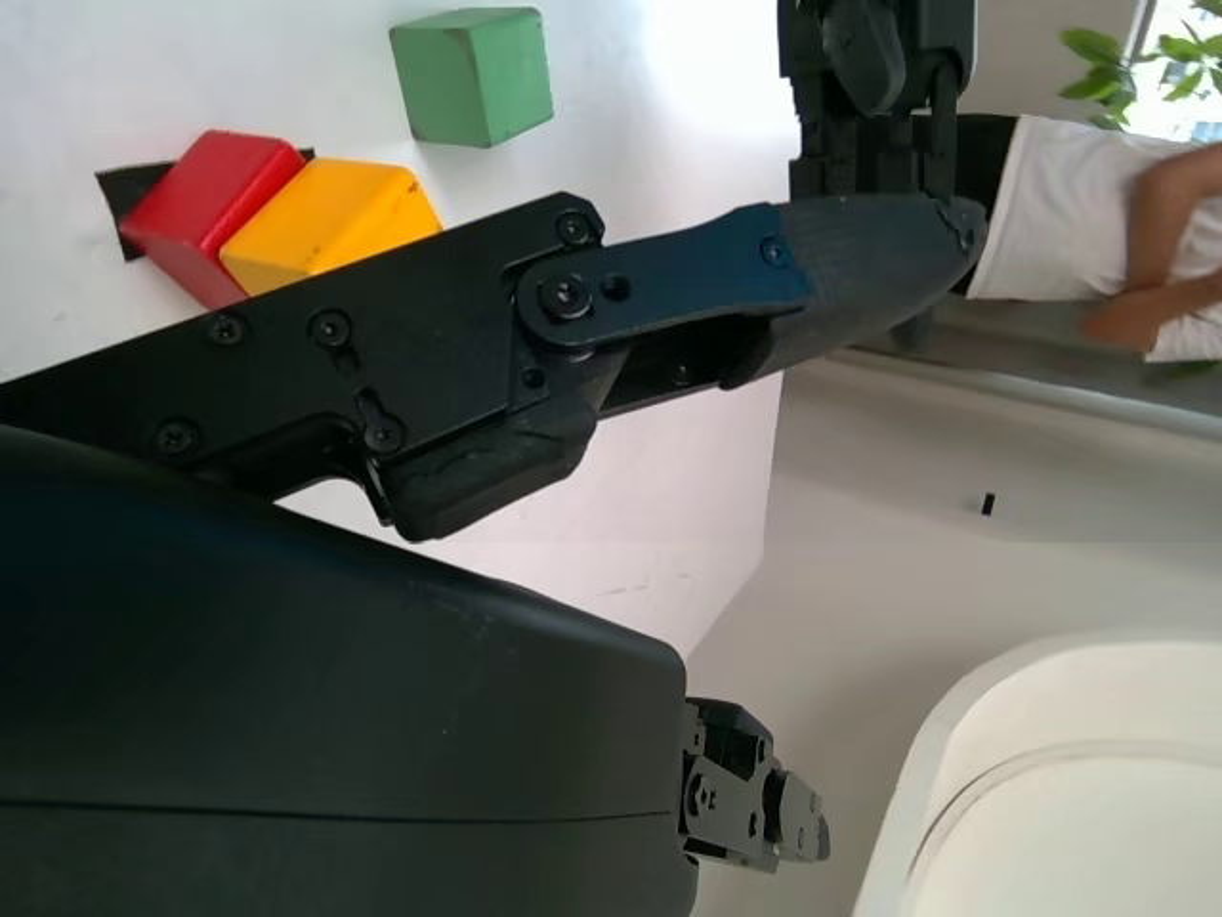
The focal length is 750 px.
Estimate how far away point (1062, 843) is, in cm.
92.5
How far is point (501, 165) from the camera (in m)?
0.398
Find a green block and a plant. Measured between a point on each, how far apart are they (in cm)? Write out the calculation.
Green block: pixel (472, 73), depth ≈ 31.1 cm
Plant: pixel (1089, 44), depth ≈ 185.5 cm
Difference in the image plane ≈ 150.2 cm
Depth difference = 185.5 − 31.1 = 154.4 cm
Total distance = √(difference in the image plane² + depth difference²) = √(150.2² + 154.4²) = 215.4 cm
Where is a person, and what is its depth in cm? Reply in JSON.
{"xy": [1127, 237], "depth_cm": 132.1}
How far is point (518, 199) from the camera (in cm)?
41.7
